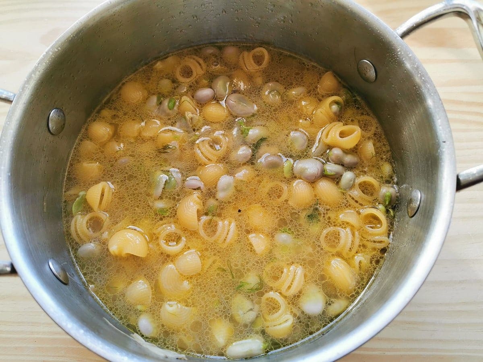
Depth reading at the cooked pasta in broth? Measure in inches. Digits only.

13.5

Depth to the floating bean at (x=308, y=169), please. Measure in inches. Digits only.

13.5

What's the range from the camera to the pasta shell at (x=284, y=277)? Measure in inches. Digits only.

12.7

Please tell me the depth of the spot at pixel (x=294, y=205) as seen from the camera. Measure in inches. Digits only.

13.4

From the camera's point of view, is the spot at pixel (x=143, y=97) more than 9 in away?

yes

